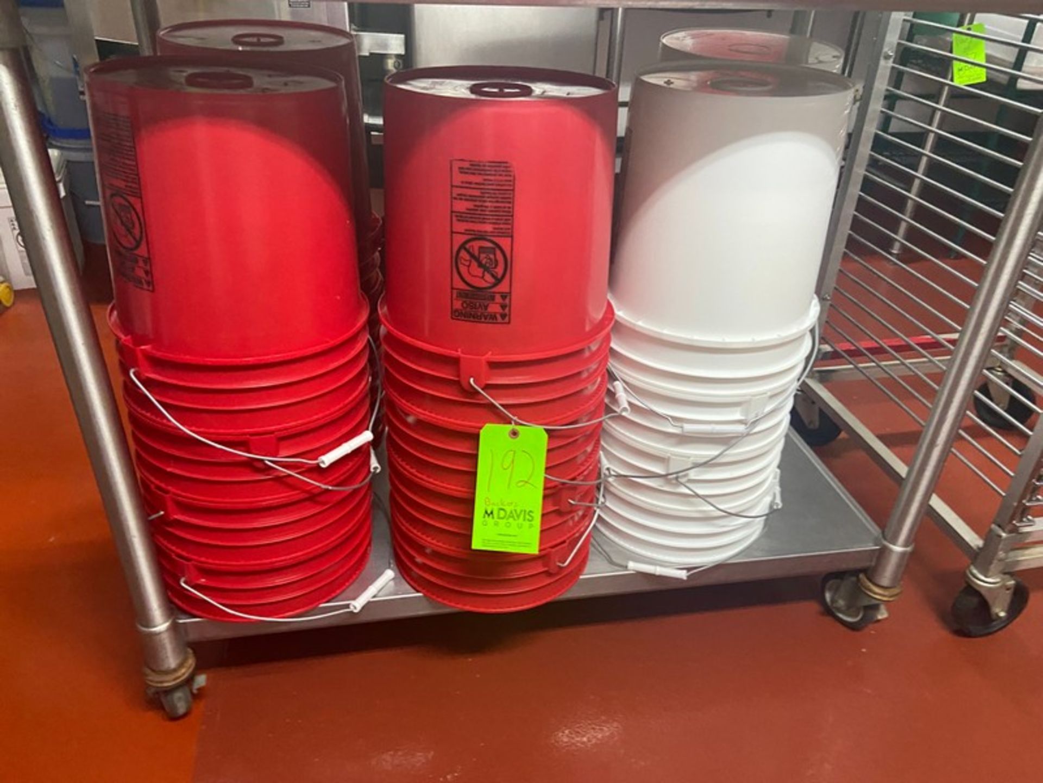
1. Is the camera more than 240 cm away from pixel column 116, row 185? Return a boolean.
false
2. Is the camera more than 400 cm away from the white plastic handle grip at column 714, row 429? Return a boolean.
false
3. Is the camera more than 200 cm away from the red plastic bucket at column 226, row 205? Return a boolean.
false
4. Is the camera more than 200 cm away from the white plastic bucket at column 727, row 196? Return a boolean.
false
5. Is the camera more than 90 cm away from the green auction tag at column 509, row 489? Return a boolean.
true
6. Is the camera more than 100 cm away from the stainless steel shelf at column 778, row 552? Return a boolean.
true
